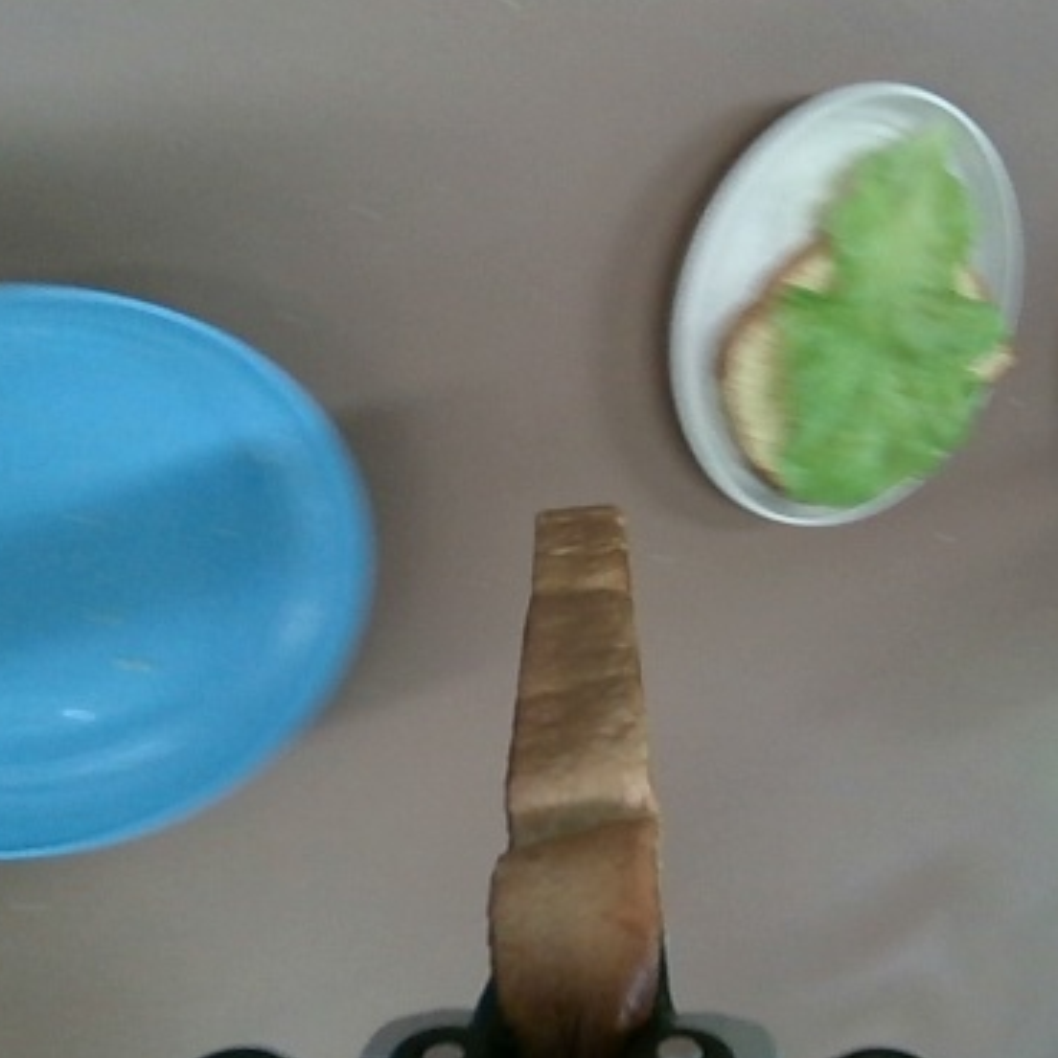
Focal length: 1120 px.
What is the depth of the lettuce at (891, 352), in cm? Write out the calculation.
Real size ≈ 15.4 cm
Opposite edges: (887, 148), (894, 485)
Size in the image = √((894 - 887)² + (485 - 148)²) = 337 px
Depth = focal length · real size / size in the image = 1120 · 15.4 / 337 = 51.2 cm
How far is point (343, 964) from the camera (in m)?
0.51
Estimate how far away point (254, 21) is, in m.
0.35
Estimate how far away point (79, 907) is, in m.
0.43
